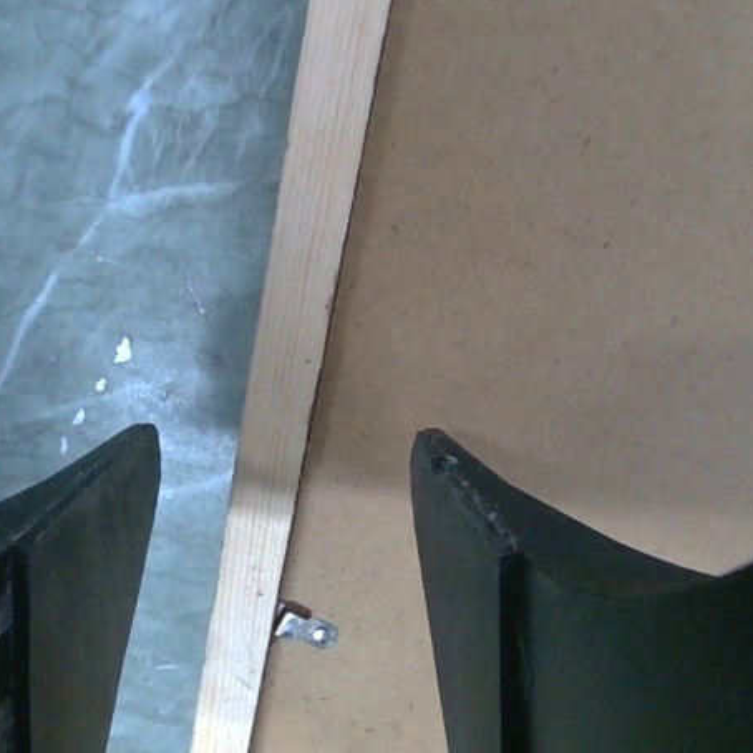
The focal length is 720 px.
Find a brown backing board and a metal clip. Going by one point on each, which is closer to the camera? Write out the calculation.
Brown backing board: at (672, 281), depth ≈ 15.3 cm
Metal clip: at (301, 627), depth ≈ 18.0 cm
Depths: 15.3 < 18.0
Closer: brown backing board
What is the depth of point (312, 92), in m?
0.138
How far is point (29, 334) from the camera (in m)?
0.174
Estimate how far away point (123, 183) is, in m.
0.162
